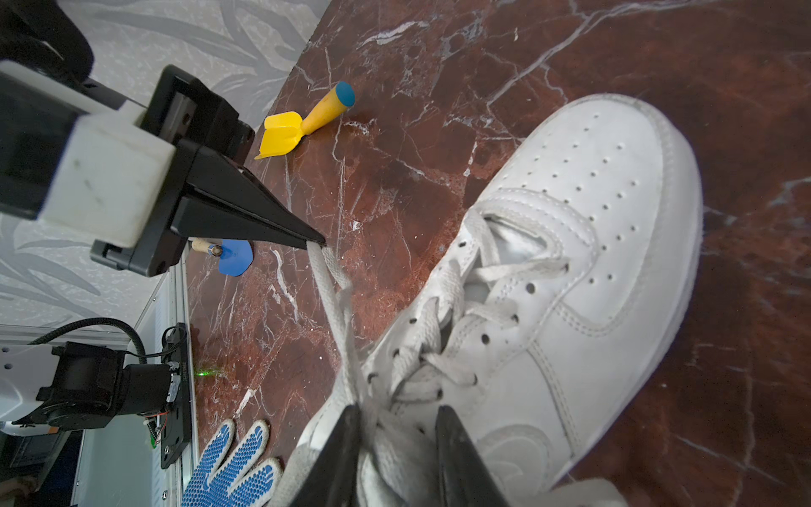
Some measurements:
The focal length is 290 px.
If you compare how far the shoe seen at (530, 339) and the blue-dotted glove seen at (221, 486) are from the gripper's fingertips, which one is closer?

shoe

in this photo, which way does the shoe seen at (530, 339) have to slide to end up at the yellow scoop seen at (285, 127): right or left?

left

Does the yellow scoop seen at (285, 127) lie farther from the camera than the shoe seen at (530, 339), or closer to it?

farther

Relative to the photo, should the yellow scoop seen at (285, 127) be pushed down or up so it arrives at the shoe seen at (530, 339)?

down

